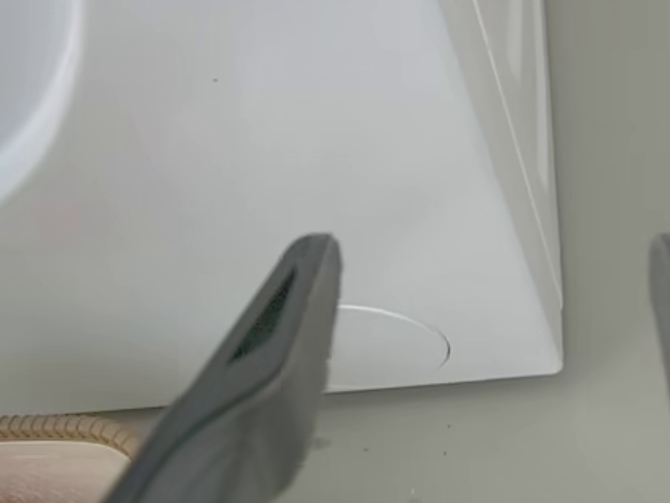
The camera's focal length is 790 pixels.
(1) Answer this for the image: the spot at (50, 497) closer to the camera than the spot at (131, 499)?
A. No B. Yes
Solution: A.
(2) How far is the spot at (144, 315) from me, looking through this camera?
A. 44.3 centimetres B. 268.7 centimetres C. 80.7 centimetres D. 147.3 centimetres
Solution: A.
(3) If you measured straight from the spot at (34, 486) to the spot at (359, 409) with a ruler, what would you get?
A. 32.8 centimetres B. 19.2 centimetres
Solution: B.
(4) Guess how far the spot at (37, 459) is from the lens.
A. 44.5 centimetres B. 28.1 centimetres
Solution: A.
